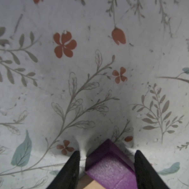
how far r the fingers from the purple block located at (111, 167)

10 mm.

